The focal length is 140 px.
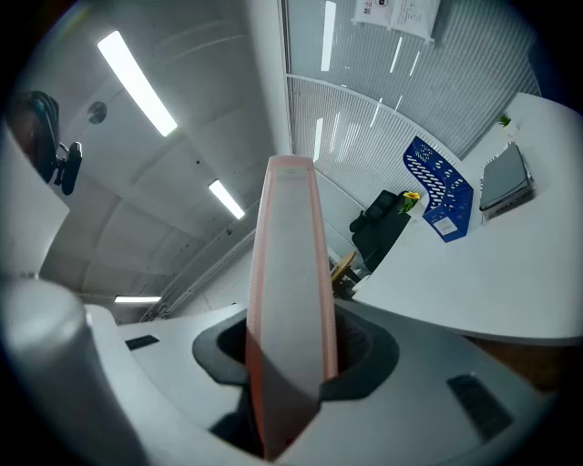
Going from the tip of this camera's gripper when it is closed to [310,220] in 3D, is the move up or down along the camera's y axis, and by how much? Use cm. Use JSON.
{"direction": "up", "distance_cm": 6.1}

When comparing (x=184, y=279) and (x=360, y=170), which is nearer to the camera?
(x=360, y=170)

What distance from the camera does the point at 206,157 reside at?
6.559ft

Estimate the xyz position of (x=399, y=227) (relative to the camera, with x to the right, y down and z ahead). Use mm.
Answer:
(852, -41, 954)

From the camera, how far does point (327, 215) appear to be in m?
2.349

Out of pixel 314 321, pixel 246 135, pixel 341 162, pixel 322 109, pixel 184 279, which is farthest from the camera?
pixel 184 279

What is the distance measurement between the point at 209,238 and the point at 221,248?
0.492m

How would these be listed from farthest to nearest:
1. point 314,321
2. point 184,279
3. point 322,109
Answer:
point 184,279, point 322,109, point 314,321

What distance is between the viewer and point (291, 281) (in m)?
0.073

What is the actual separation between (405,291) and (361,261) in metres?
2.381

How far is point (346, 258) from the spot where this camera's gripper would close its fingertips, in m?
2.043

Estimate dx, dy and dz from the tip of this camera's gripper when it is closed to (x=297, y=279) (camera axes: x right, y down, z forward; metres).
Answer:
(0.009, -0.027, -0.033)

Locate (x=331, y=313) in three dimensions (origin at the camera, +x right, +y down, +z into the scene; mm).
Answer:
(20, 43, 65)

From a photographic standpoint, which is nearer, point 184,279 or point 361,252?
point 361,252

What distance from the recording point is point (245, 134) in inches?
83.53

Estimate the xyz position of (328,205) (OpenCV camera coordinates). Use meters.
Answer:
(0.542, -0.423, 2.104)

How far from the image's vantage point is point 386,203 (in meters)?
1.044

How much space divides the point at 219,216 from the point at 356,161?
314.4 centimetres

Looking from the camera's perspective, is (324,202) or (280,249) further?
(324,202)

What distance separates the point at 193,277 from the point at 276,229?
15.946 feet

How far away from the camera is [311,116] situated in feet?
3.742

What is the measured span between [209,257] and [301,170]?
426.1cm

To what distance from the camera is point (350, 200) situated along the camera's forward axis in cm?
163.7

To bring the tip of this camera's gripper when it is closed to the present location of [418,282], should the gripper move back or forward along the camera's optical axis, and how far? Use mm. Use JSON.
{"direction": "forward", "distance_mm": 231}

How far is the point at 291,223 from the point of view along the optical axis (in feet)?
0.295

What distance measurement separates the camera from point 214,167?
2.234 metres

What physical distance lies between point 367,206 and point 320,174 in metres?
0.736
